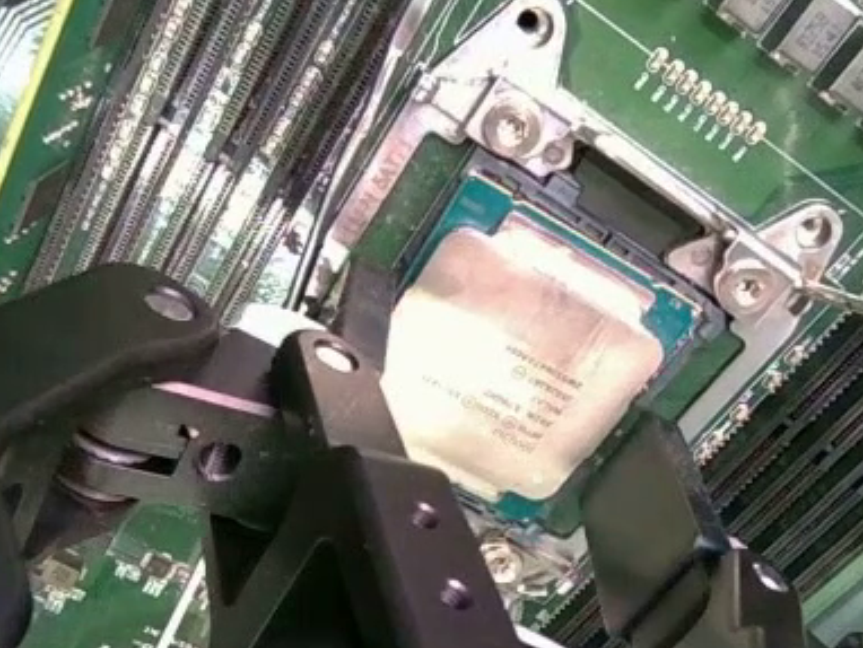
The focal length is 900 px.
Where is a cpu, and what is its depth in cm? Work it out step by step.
Location: (511, 360)
Endpoints: (405, 291), (622, 416)
Span in pixels = sqrt((622 - 405)**2 + (416 - 291)**2) = 250 px
Physical span ~ 4.4 cm
Distance from the camera = focal length * physical span / span in pixels = 900 * 4.4 / 250 = 15.8 cm
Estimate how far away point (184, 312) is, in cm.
10.4
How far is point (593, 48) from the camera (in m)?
0.131
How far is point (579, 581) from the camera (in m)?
0.185
